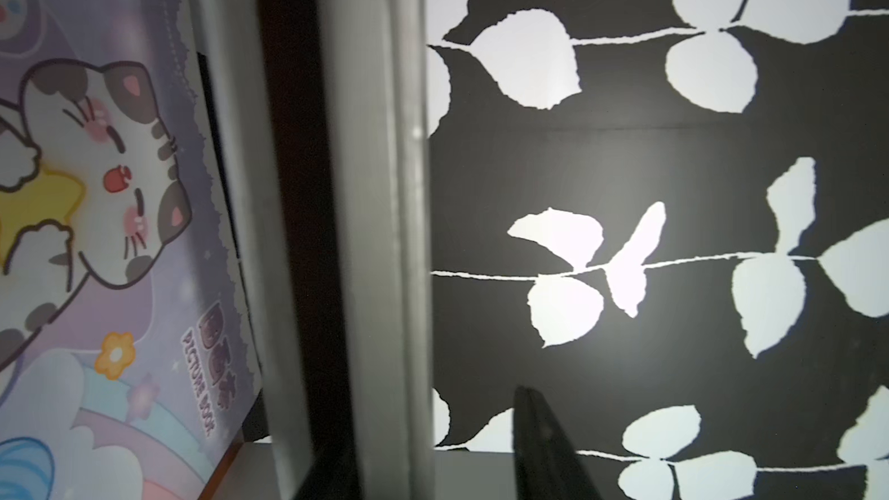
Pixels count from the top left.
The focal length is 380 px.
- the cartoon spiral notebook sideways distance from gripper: left by 14.7 centimeters
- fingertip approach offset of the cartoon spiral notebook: 4.9 centimeters
